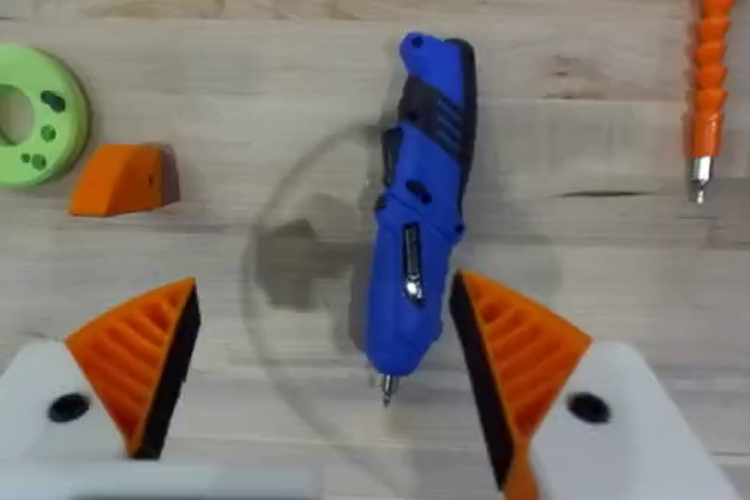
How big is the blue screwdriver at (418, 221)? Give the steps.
Real size ~ 19.9 cm
Opposite edges: (400, 377), (440, 39)
Size in the image = sqrt((440 - 400)**2 + (377 - 39)**2) = 340 px
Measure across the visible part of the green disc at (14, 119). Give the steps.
Real size ~ 8.7 cm
Opposite edges: (14, 44), (14, 185)
Size in the image = 185 - 44 = 141 px
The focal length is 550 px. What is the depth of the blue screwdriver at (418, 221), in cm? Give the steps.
Depth = focal length * real size / size in the image = 550 * 19.9 / 340 = 32.2 cm
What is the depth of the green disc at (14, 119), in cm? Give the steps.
Depth = focal length * real size / size in the image = 550 * 8.7 / 141 = 33.9 cm
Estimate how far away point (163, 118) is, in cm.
35.9
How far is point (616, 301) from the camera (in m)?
0.361
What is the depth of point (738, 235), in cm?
35.1
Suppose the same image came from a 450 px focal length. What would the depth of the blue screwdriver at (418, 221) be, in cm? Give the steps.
Depth = focal length * real size / size in the image = 450 * 19.9 / 340 = 26.3 cm
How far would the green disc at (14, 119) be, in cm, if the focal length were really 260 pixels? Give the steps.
Depth = focal length * real size / size in the image = 260 * 8.7 / 141 = 16.0 cm
